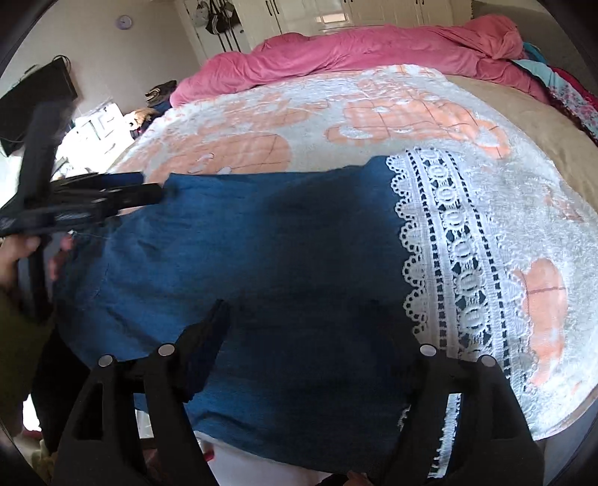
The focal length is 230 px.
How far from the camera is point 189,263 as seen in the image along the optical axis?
0.17 metres

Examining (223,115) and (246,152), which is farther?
(223,115)

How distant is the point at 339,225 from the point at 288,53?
0.80 meters

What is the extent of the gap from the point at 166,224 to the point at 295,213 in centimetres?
13.3

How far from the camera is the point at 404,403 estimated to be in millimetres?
75

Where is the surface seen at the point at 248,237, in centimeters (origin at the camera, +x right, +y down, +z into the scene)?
(-3.5, -0.7, 16.4)

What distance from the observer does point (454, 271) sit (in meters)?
0.10

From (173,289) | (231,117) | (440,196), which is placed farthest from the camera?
(231,117)

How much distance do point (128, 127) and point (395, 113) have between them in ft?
6.19

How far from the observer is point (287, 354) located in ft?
0.36

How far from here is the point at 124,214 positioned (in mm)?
241

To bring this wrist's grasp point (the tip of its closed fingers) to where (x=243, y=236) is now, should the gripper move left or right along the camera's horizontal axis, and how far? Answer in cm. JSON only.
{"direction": "left", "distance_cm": 4.1}

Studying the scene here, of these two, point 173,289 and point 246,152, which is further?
point 246,152

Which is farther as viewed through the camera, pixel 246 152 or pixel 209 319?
pixel 246 152

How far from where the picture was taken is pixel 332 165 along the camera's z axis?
21.7cm

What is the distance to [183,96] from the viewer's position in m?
0.76

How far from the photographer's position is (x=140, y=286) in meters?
0.17

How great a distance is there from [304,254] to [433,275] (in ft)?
0.26

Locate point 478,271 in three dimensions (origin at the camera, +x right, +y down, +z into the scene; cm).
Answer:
(9.5, 1.3, 9.2)

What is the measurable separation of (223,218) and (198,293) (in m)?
0.07

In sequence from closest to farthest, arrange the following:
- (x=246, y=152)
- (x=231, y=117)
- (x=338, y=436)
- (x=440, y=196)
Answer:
(x=338, y=436)
(x=440, y=196)
(x=246, y=152)
(x=231, y=117)

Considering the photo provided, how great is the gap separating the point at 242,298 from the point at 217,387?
0.06m

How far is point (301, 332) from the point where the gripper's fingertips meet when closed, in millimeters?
17

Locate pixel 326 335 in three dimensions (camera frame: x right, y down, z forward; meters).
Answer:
(0.015, 0.045, 0.110)

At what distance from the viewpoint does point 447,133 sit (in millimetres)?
209

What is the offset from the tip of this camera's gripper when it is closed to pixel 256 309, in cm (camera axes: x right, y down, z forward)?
(-2.5, 0.0, 0.0)

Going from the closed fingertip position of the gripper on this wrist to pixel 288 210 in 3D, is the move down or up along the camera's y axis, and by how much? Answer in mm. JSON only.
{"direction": "up", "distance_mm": 63}
